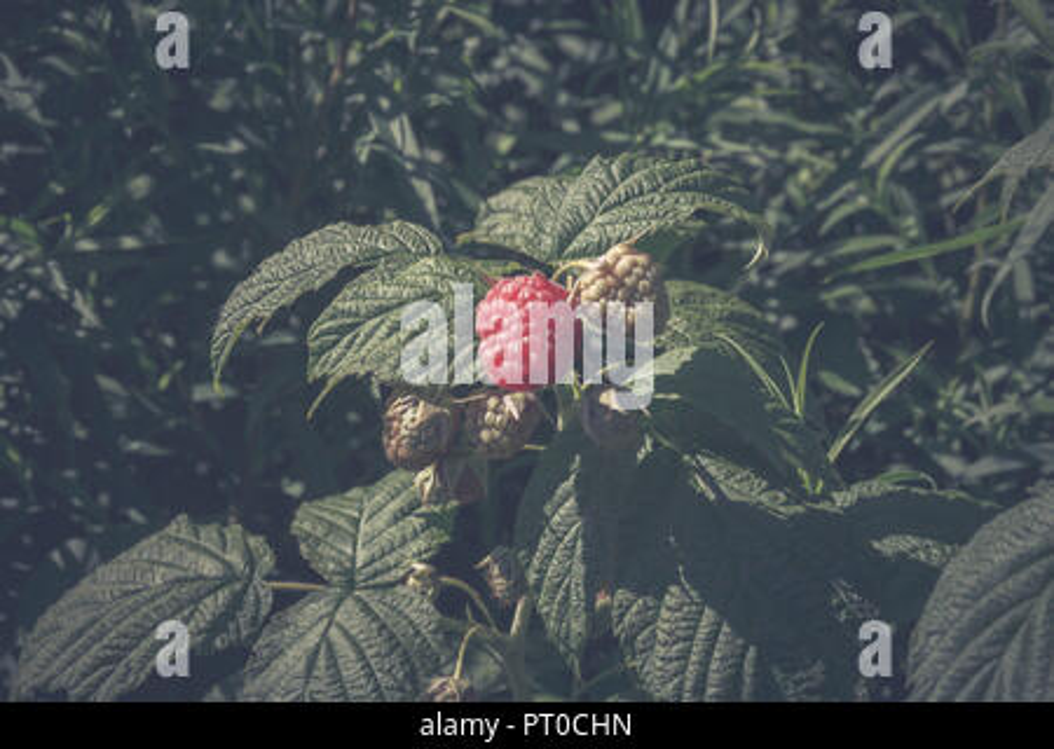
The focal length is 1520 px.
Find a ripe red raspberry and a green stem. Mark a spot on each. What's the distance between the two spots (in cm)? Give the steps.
Ripe red raspberry: at (518, 333), depth ≈ 27.6 cm
Green stem: at (518, 651), depth ≈ 31.7 cm
Difference across the image ≈ 6.5 cm
Depth difference = 31.7 - 27.6 = 4.1 cm
Straight-line distance = √(difference across the image² + depth difference²) = √(6.5² + 4.1²) = 7.7 cm
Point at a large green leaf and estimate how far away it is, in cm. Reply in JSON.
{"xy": [605, 207], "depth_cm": 30.9}
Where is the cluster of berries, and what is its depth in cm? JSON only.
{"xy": [511, 389], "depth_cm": 28.7}
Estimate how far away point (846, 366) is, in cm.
39.9
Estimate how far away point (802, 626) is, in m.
0.285
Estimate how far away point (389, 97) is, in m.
0.385
